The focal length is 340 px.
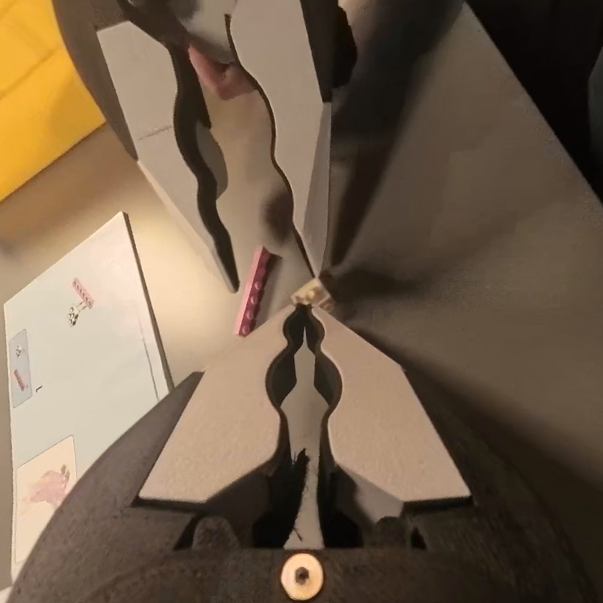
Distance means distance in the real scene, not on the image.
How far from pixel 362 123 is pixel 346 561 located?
0.199 m

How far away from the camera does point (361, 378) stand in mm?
92

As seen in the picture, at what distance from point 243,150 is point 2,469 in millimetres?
253

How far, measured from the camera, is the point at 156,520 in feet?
0.186

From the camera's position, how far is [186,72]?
140 millimetres

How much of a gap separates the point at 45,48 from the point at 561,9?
0.340 meters

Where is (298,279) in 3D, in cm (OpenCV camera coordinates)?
(-0.1, -0.9, 17.6)

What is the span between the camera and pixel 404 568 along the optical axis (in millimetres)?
46

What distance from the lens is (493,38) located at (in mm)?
275

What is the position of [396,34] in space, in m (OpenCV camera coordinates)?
(0.053, -0.143, 0.207)

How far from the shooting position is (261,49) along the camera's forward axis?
0.128 m

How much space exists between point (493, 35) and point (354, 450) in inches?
13.03

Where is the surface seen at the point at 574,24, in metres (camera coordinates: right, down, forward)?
(0.180, -0.179, 0.248)

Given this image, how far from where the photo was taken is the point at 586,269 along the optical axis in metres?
0.128

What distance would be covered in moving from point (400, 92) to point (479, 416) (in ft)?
0.541

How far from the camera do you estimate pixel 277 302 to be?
17.6cm

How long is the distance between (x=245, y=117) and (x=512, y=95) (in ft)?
0.488

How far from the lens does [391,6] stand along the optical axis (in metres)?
0.216
